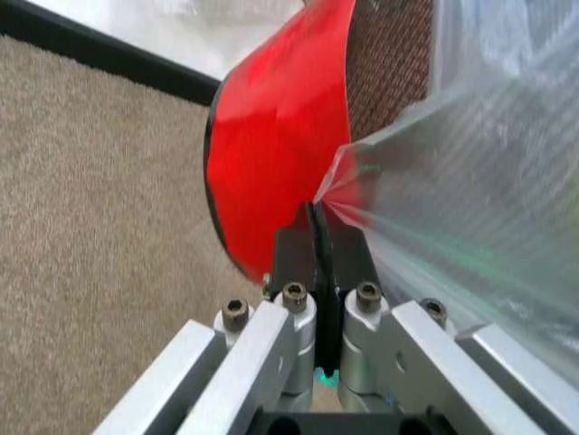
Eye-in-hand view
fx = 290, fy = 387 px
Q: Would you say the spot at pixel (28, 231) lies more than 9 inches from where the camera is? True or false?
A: true
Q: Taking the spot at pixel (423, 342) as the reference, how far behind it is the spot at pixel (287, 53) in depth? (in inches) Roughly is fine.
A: 4
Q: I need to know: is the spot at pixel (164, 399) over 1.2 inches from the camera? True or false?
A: true
